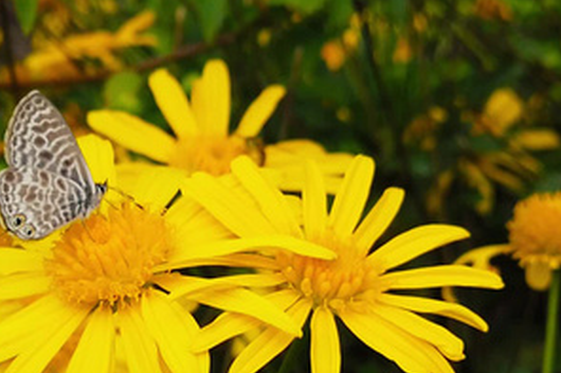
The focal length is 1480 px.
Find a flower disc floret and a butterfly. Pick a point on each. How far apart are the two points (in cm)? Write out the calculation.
Flower disc floret: pixel (108, 256), depth: about 16.5 cm
Butterfly: pixel (42, 173), depth: about 17.4 cm
Gap across the image: about 1.3 cm
Depth gap = 17.4 - 16.5 = 0.9 cm
Distance = sqrt(gap across the image^2 + depth gap^2) = sqrt(1.3^2 + 0.9^2) = 1.6 cm
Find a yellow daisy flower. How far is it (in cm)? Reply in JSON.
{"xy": [101, 307], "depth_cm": 16.5}
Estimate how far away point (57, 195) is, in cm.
17.0
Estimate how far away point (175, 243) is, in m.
0.17
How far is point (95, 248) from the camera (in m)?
0.17
